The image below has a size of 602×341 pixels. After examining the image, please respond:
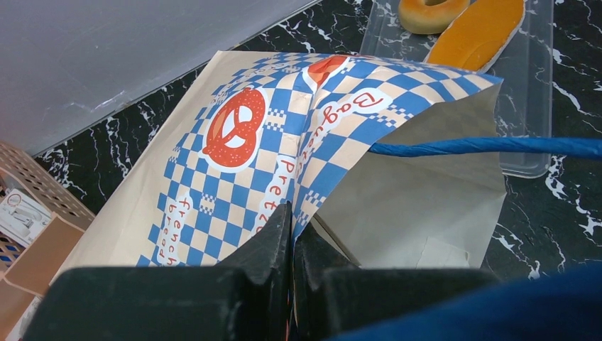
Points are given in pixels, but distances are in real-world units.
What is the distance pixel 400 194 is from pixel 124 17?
44.8 cm

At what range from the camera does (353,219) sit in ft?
1.18

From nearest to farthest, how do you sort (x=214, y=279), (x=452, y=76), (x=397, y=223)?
1. (x=214, y=279)
2. (x=452, y=76)
3. (x=397, y=223)

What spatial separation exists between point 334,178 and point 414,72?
0.07 m

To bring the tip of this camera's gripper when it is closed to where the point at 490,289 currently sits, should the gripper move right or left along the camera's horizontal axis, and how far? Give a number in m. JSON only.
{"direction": "right", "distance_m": 0.023}

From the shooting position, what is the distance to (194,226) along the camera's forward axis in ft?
0.61

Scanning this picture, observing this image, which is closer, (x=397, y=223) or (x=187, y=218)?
(x=187, y=218)

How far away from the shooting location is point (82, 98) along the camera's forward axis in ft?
1.64

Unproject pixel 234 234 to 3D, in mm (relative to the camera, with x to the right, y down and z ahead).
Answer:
(-33, 34, 169)

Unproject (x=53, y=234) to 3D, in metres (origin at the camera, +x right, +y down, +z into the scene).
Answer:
(-0.284, 0.072, 0.356)

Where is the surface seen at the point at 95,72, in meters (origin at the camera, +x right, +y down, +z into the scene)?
(-0.314, -0.159, 0.476)

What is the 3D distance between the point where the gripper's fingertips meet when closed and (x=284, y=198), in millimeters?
10

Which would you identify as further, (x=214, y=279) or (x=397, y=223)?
(x=397, y=223)

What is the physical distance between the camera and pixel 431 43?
0.45 meters

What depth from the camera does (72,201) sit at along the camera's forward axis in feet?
1.47

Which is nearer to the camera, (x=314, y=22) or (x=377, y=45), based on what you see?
(x=377, y=45)

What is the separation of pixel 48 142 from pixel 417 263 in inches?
23.67

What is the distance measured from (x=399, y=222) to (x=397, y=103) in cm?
25.6

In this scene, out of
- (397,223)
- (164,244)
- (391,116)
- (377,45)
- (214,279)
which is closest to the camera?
(214,279)

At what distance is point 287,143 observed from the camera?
163 mm

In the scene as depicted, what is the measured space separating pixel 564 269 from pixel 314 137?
34.9 centimetres

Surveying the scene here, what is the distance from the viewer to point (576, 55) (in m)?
0.41

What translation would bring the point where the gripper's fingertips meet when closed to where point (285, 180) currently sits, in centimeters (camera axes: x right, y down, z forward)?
(-0.3, -1.5, 0.9)

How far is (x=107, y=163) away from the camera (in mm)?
481

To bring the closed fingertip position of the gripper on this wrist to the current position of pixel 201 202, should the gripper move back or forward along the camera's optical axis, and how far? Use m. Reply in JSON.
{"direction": "forward", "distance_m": 0.037}

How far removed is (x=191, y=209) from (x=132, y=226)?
0.08 m

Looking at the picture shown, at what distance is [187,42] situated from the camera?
50.3cm
